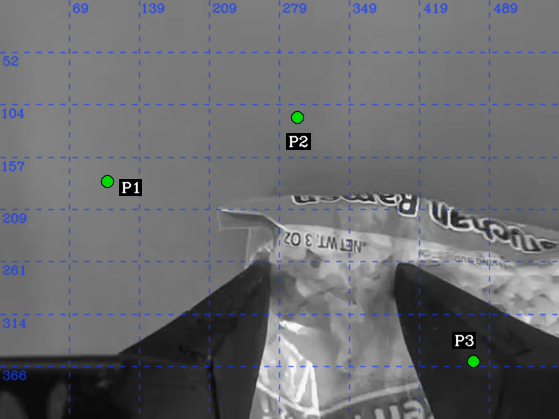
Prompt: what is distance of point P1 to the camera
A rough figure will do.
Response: ~12 centimeters.

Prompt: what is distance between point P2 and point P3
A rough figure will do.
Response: ~8 centimeters.

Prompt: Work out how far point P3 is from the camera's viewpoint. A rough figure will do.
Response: ~7 centimeters.

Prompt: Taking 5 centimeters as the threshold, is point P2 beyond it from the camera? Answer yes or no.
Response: Yes.

